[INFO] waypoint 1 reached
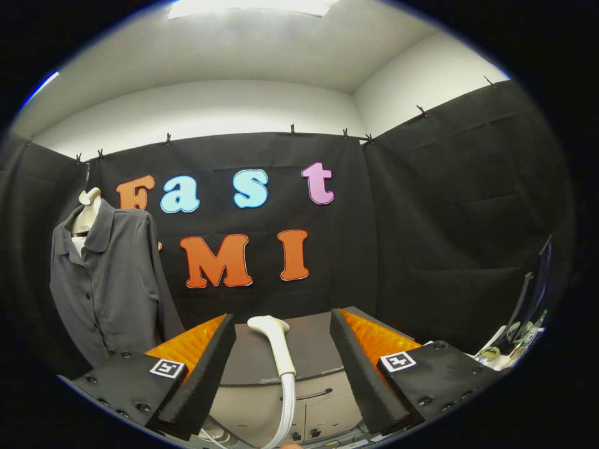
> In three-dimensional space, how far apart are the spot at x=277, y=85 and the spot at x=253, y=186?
134.6 centimetres
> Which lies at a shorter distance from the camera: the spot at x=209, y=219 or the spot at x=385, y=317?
the spot at x=209, y=219
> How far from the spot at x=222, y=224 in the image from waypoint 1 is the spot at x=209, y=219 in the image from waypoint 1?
7.7 centimetres
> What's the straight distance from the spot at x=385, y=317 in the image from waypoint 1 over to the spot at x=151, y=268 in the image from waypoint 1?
145.7 centimetres
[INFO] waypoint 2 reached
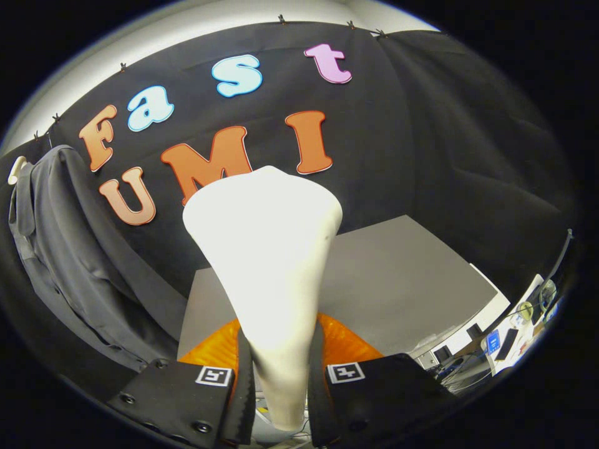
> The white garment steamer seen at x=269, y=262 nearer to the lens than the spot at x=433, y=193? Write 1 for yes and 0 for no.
1
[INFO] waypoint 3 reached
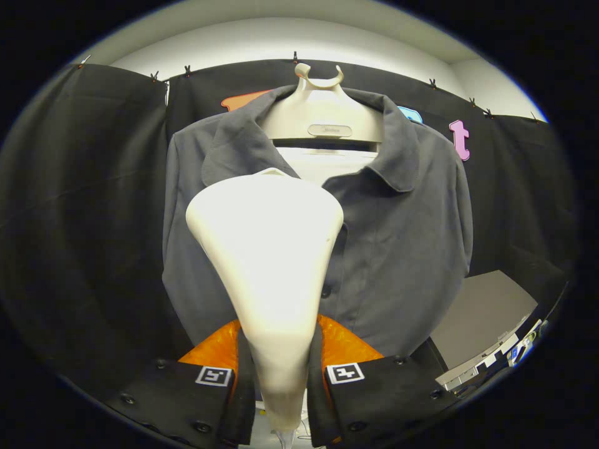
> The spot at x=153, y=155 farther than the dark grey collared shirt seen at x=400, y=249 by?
47.3 centimetres
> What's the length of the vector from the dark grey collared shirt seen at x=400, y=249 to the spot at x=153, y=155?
99.6 centimetres
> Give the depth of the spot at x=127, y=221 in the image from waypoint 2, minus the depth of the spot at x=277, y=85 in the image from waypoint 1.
-74.1 centimetres
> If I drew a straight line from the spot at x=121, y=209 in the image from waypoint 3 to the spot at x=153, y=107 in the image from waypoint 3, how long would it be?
59.1 centimetres
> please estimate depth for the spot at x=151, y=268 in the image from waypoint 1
39.0 centimetres
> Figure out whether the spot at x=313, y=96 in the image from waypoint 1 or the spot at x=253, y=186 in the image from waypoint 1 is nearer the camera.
the spot at x=253, y=186 in the image from waypoint 1
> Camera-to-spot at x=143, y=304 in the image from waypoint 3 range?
61.1 centimetres
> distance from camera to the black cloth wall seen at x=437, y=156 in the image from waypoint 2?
82.1 centimetres
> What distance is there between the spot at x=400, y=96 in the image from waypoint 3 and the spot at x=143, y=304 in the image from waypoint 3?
171.9 centimetres
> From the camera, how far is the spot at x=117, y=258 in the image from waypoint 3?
52.6 centimetres
